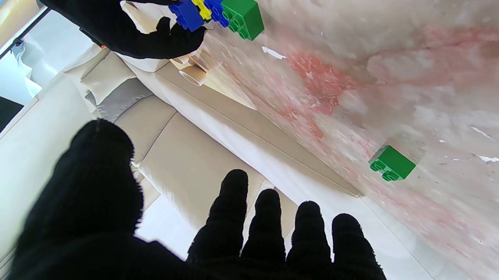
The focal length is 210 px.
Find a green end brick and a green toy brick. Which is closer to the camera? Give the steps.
Green end brick: pixel (241, 11), depth ≈ 18.8 cm
Green toy brick: pixel (388, 162), depth ≈ 21.7 cm
Comparison: 18.8 < 21.7
Answer: green end brick
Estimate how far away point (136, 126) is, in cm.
68.6
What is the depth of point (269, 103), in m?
0.428
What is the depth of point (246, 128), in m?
0.592
